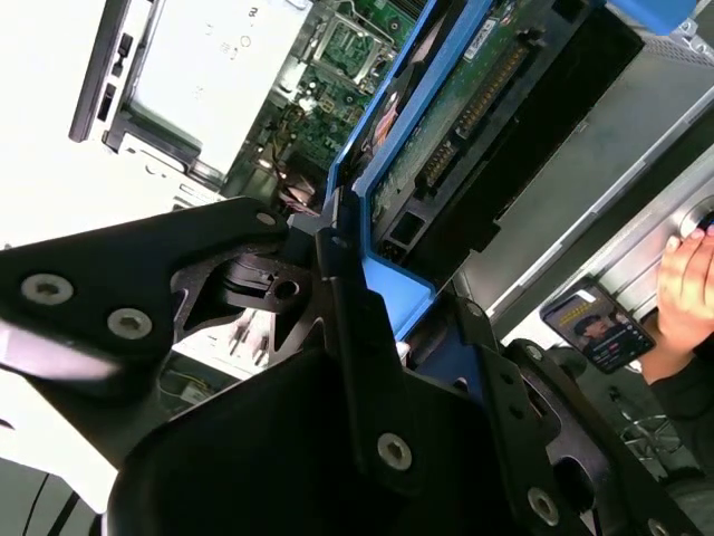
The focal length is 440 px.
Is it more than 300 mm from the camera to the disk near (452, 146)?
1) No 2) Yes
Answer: 1
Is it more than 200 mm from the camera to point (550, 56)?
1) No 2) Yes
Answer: 1
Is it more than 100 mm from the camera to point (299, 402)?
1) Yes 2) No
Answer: 2
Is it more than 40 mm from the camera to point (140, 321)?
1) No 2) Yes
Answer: 2
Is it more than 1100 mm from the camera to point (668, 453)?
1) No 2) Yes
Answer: 2
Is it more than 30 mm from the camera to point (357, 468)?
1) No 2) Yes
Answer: 2
